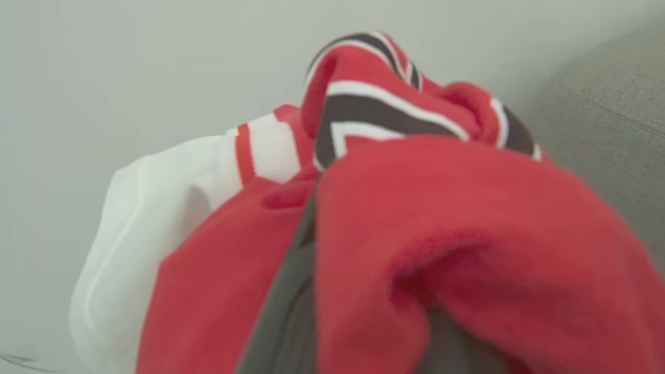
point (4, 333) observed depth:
426 millimetres.
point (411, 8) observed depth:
458 millimetres.
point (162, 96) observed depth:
382 millimetres.
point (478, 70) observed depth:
554 millimetres.
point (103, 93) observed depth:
360 millimetres.
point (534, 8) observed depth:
549 millimetres.
